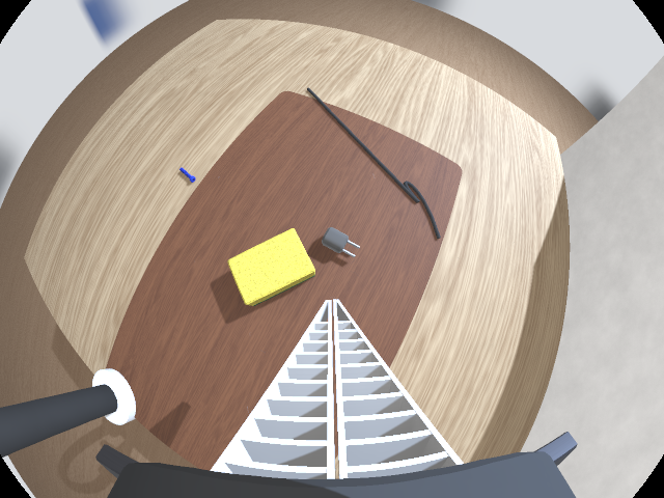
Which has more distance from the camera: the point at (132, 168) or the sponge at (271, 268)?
the point at (132, 168)

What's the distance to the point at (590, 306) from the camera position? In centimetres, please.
27.5 cm

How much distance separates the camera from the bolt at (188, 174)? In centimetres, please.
31.6 cm

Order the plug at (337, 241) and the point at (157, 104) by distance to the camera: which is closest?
the plug at (337, 241)

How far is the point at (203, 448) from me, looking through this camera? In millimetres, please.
217 mm

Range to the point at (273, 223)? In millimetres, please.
309 mm

